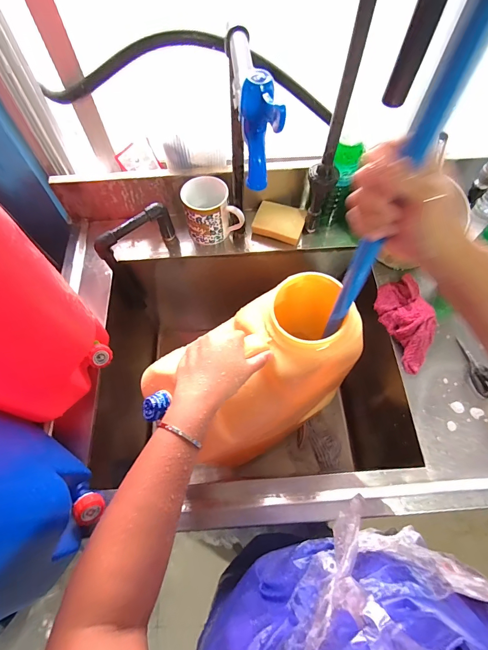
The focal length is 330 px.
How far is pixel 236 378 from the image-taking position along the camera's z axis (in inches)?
15.41

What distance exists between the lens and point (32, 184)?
2.206 feet

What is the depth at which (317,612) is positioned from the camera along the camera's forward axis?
0.223m

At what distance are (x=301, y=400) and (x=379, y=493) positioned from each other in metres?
0.176

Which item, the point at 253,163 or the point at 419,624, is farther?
the point at 253,163

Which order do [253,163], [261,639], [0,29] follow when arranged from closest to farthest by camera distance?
1. [261,639]
2. [253,163]
3. [0,29]

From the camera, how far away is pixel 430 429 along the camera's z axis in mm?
530

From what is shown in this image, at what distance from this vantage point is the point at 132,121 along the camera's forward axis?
69.0 cm

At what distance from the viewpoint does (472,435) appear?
1.723 ft

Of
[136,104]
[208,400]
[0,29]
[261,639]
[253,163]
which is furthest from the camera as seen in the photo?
[136,104]

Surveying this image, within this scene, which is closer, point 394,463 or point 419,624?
point 419,624

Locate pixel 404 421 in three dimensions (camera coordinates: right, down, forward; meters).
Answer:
(0.269, 0.163, 0.557)

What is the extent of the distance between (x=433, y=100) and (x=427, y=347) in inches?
17.31

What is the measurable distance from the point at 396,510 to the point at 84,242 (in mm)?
740

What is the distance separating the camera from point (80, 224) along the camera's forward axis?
71.8 cm

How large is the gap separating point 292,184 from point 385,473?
558mm

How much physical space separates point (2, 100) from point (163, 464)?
2.124ft

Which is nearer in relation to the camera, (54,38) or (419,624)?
(419,624)

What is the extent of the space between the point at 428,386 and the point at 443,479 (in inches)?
5.60

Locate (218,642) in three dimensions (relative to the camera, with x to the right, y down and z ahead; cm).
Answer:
(-2.0, 25.2, 26.3)

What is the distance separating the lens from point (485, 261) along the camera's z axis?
0.267 meters

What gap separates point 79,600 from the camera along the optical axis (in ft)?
0.868

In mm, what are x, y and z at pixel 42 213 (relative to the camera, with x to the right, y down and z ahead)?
(-447, -248, 737)
